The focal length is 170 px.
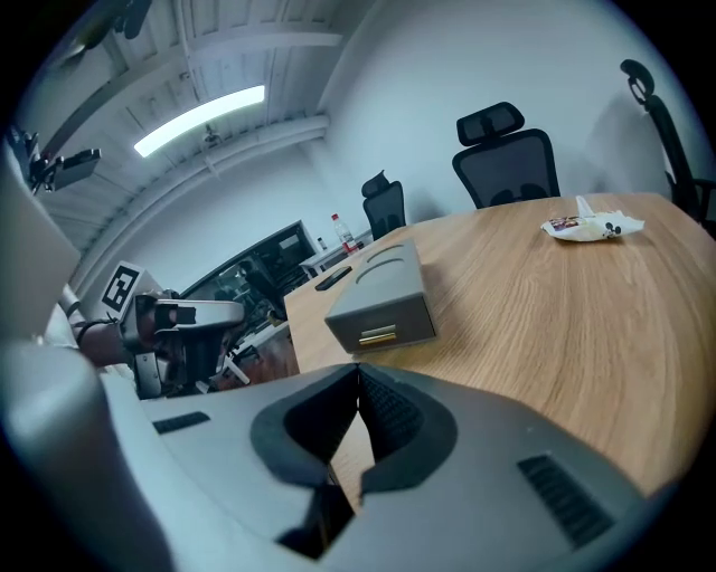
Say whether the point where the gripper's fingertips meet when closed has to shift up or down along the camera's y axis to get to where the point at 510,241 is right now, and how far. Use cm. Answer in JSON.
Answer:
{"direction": "up", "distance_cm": 13.7}

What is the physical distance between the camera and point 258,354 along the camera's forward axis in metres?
2.180

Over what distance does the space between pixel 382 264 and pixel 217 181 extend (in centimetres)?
320.1

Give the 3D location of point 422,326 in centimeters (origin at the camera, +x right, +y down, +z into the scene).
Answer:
(6.7, 4.5, 16.6)

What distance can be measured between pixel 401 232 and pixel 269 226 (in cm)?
236.7

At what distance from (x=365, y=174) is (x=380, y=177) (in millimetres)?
841

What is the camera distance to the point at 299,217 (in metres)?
2.621

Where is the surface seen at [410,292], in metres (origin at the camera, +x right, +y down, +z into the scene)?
(0.051, 0.008, 0.161)

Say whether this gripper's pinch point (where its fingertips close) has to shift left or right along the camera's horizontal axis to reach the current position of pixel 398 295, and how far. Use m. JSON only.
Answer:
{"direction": "right", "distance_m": 0.048}

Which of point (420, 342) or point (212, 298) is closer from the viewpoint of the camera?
point (420, 342)

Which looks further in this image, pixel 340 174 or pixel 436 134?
pixel 340 174

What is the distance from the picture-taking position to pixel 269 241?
2525 millimetres

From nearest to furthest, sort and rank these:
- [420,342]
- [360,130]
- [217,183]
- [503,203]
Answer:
[420,342] → [503,203] → [360,130] → [217,183]

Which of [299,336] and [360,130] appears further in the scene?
[360,130]

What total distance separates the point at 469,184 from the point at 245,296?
10.156ft

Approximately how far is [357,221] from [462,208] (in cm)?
178.2

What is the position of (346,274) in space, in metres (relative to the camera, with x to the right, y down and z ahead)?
(-0.042, -0.036, 0.622)

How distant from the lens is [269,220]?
2425 mm

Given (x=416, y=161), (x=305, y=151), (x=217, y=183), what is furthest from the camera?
(x=305, y=151)

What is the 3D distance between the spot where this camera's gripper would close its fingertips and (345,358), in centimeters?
12.8

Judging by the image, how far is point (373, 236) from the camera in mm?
1752

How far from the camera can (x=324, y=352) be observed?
25.6cm

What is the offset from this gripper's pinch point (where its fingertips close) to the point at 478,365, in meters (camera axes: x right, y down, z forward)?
(0.116, 0.021, 0.018)

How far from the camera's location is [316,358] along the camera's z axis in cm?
25.2

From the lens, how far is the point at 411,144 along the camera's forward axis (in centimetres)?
132.9

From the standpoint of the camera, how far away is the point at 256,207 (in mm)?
2304

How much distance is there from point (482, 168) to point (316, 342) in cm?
106.5
